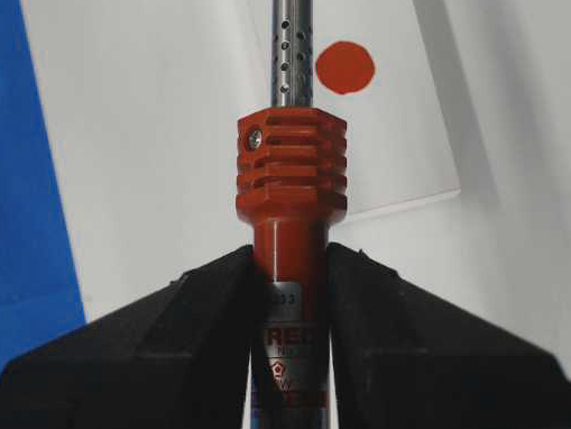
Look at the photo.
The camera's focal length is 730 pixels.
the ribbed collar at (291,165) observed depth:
0.15 m
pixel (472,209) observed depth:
0.26 m
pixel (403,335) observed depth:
0.09 m
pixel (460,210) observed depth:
0.26 m
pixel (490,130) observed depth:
0.26 m
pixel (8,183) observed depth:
0.28 m
